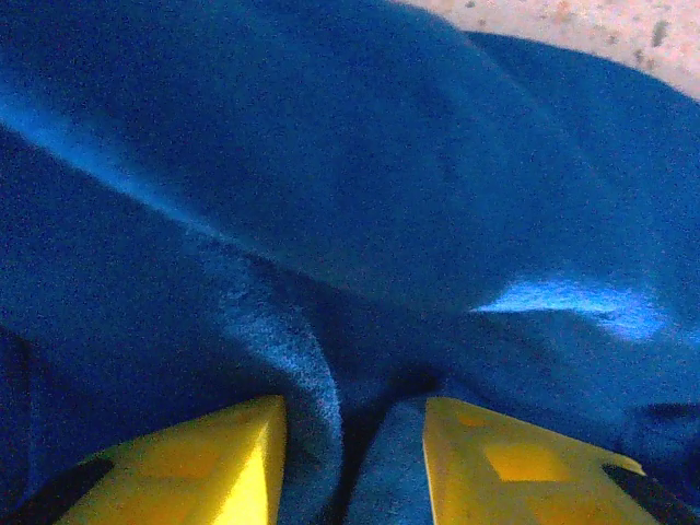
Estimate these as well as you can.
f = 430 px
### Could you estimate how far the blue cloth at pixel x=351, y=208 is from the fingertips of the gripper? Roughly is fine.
Around 2 inches to the blue cloth.

